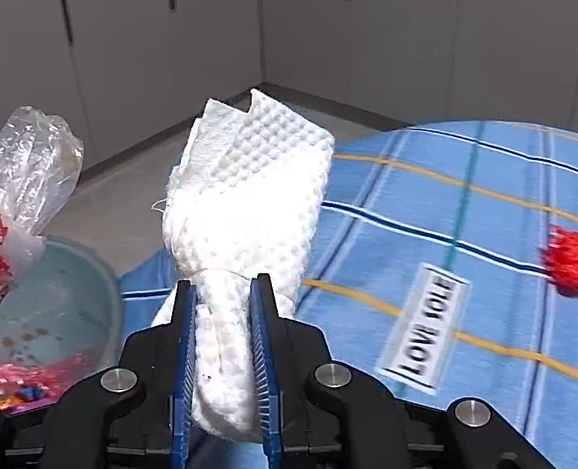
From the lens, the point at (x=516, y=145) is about 43.9 centimetres away.
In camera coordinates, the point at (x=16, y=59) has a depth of 101.9 centimetres.
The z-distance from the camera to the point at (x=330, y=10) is 152.7 centimetres.
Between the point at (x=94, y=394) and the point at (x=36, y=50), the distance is 129.4 centimetres.
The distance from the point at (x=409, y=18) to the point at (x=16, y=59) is 122.6 centimetres.
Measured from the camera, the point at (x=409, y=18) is 137.3 centimetres away.
